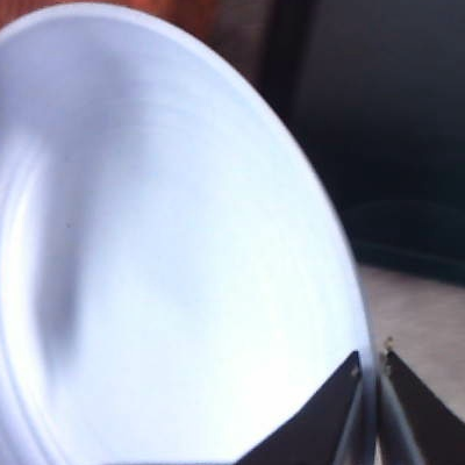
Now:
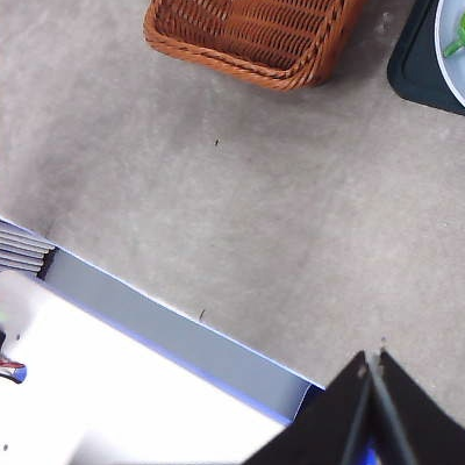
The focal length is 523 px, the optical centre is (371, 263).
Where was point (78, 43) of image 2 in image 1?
out of view
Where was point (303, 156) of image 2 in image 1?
hidden
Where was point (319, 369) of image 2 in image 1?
out of view
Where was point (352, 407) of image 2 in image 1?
on the gripper
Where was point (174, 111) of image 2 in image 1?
hidden
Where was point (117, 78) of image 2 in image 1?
out of view
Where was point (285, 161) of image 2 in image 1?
hidden
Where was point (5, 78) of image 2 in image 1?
out of view
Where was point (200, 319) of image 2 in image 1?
out of view
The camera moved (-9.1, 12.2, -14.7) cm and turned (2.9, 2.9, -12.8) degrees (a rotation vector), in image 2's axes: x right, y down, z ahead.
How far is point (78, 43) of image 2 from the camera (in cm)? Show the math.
Same point in image 1: out of view, so can't triangulate
Depth ≈ 59.0 cm
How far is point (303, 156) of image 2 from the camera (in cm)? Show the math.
Same point in image 1: hidden, so can't triangulate
Depth ≈ 44.7 cm
